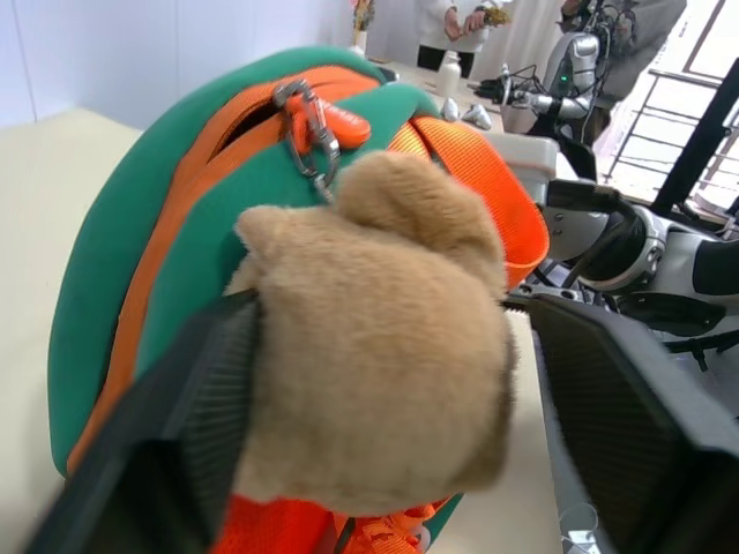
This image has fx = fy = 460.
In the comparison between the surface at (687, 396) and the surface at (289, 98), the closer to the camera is the surface at (687, 396).
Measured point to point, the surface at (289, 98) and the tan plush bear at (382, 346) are 82 mm apart.
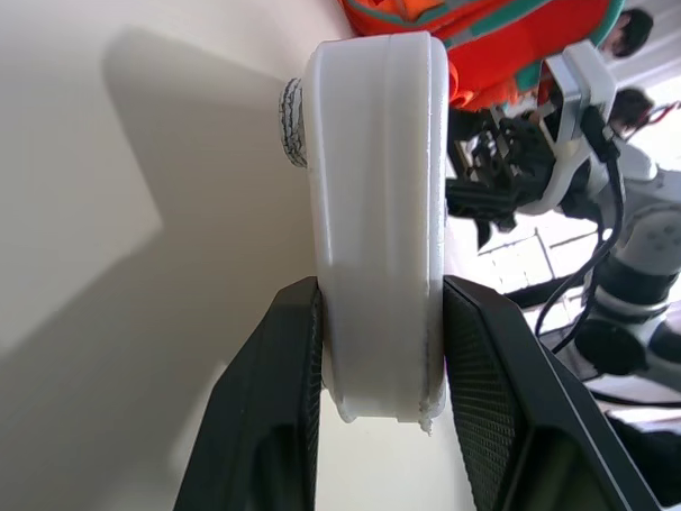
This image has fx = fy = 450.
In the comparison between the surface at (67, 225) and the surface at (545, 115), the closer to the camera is the surface at (67, 225).
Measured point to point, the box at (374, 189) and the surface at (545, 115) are 244 mm apart.
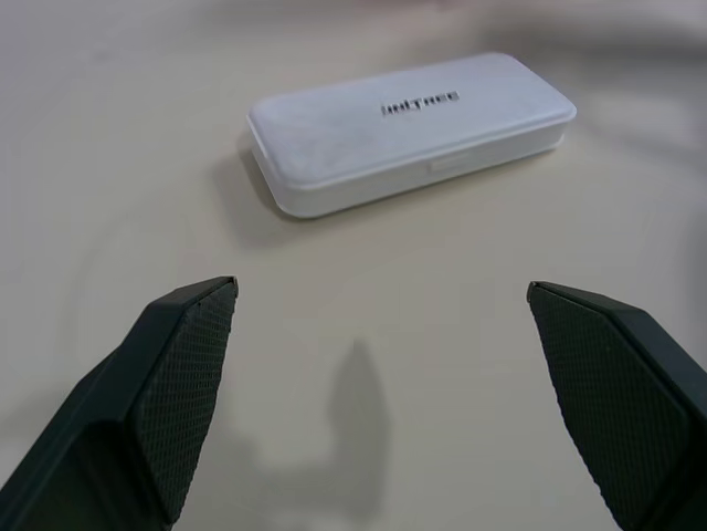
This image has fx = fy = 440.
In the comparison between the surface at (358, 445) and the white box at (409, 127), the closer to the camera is the surface at (358, 445).
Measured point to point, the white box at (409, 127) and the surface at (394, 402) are 135 mm apart.
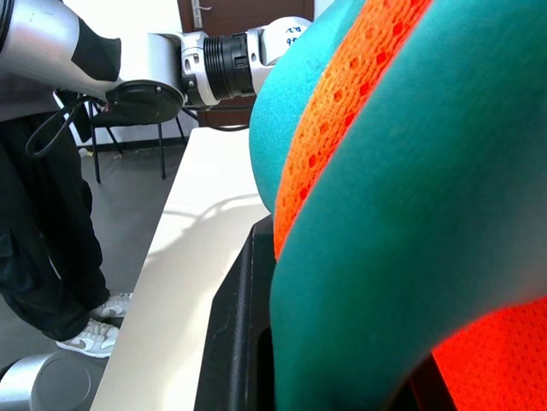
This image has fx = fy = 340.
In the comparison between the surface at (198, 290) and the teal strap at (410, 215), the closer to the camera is the teal strap at (410, 215).
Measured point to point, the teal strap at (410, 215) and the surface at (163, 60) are 312 mm apart.
